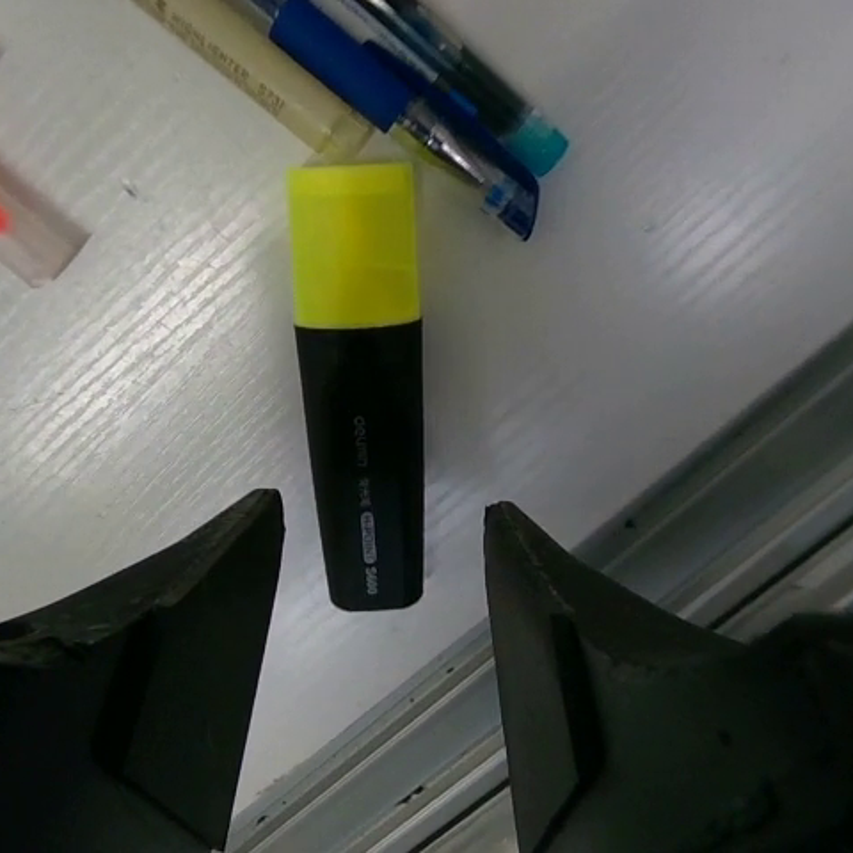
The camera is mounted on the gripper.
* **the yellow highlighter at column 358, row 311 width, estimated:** 0.026 meters
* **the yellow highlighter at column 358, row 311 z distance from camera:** 0.145 meters
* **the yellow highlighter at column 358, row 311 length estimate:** 0.104 meters
